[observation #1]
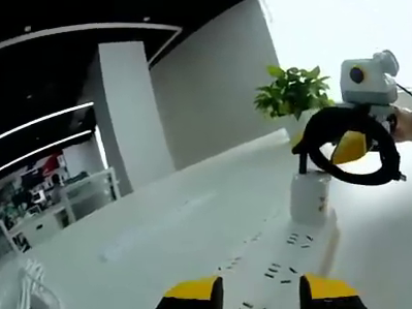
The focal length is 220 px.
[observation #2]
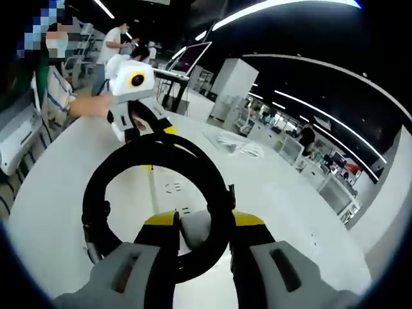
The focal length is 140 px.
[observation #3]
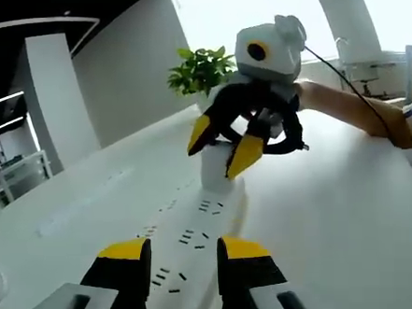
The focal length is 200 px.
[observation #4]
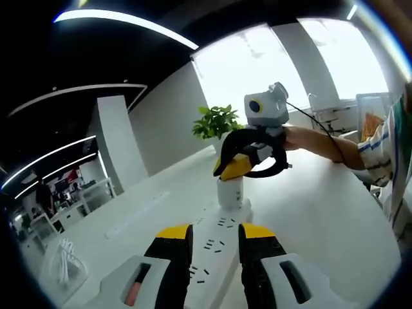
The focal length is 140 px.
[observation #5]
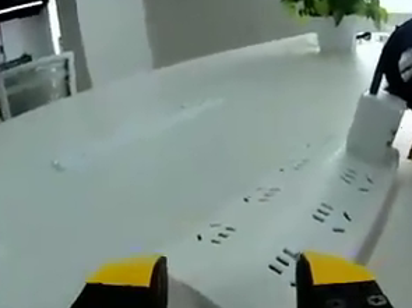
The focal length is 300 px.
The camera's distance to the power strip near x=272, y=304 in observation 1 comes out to 0.12 metres.
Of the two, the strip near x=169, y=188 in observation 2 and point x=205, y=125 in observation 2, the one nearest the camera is the strip near x=169, y=188 in observation 2.
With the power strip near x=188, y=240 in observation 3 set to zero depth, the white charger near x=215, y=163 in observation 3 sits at 0.05 metres.
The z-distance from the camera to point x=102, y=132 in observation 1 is 3.15 metres.
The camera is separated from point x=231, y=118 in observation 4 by 0.94 metres.
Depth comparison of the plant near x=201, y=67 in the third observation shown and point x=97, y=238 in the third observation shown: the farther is the plant near x=201, y=67 in the third observation shown.
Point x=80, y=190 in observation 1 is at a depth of 1.33 metres.
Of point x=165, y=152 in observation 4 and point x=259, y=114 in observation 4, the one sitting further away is point x=165, y=152 in observation 4.
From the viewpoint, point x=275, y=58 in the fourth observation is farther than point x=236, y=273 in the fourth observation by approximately 1.44 metres.
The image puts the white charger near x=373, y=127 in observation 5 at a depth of 0.19 metres.
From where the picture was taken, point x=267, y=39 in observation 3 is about 0.19 metres away.
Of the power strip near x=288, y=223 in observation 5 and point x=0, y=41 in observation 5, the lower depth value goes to the power strip near x=288, y=223 in observation 5.
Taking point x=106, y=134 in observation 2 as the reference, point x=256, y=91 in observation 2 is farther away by 4.73 metres.
